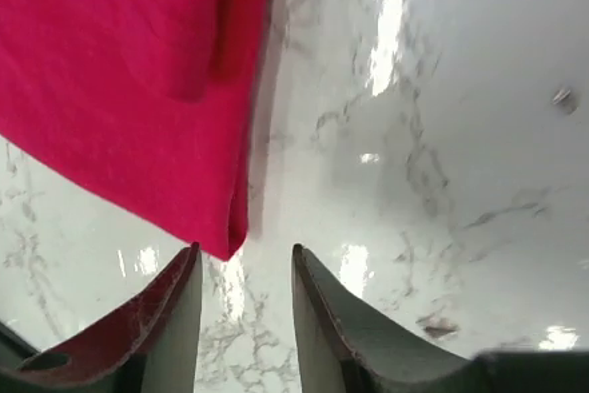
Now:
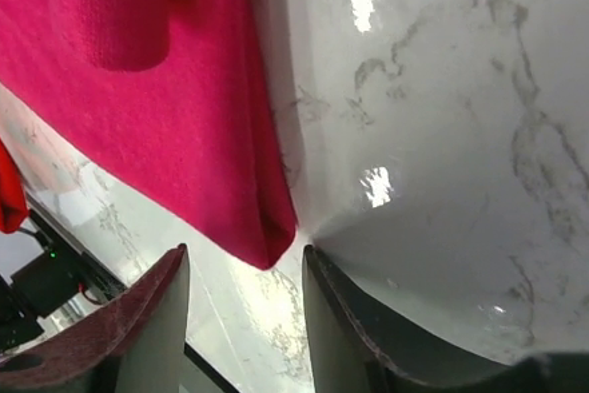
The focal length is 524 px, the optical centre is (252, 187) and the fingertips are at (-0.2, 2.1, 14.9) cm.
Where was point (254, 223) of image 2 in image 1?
[225, 226]
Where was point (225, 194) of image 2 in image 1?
[213, 200]
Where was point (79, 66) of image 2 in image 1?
[82, 100]
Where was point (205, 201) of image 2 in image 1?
[190, 207]
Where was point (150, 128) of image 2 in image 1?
[145, 151]
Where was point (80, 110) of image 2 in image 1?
[70, 136]
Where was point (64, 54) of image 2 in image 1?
[68, 90]
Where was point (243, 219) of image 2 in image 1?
[221, 222]
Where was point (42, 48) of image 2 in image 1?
[40, 84]
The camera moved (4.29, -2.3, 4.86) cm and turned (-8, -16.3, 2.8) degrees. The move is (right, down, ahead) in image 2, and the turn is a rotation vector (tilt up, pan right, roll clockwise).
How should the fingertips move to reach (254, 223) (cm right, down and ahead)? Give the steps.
Same point in image 1: (225, 226)
Lens distortion: small
Without the rotation = (225, 226) rotated by (8, 16.3, -2.8) degrees = (377, 150)
Disparity in x = 377 − 254 = 123 px
Pixels from centre = 377 − 252 = 125 px
Depth = (focal length × move right − pixels from centre × move ahead) ÷ disparity = (524 × 4.29 − 125 × 4.86) ÷ 123 = (2247.96 − 607.5) ÷ 123 = 1640.46 ÷ 123 = 13.3 cm
Right of the camera = (x − centre x) × depth ÷ focal length = (254 − 252) × 13.3 ÷ 524 = 0.1 cm
Down from the camera = (y − centre y) × depth ÷ focal length = (223 − 187) × 13.3 ÷ 524 = 0.9 cm
Offset = (right, down, depth) − fingertips = (0.1, 0.9, 13.3) − (-0.2, 2.1, 14.9) = (0.3, -1.2, -1.6) cm
Between the fingers? no
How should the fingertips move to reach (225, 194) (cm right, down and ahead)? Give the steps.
Same point in image 1: (213, 200)
Lens distortion: small
Without the rotation = (213, 200) rotated by (8, 16.3, -2.8) degrees = (363, 124)
Disparity in x = 363 − 225 = 138 px
Pixels from centre = 363 − 252 = 111 px
Depth = (focal length × move right − pixels from centre × move ahead) ÷ disparity = (524 × 4.29 − 111 × 4.86) ÷ 138 = (2247.96 − 539.46) ÷ 138 = 1708.5 ÷ 138 = 12.4 cm
Right of the camera = (x − centre x) × depth ÷ focal length = (225 − 252) × 12.4 ÷ 524 = -0.6 cm
Down from the camera = (y − centre y) × depth ÷ focal length = (194 − 187) × 12.4 ÷ 524 = 0.2 cm
Offset = (right, down, depth) − fingertips = (-0.6, 0.2, 12.4) − (-0.2, 2.1, 14.9) = (-0.4, -1.9, -2.5) cm
Between the fingers? no
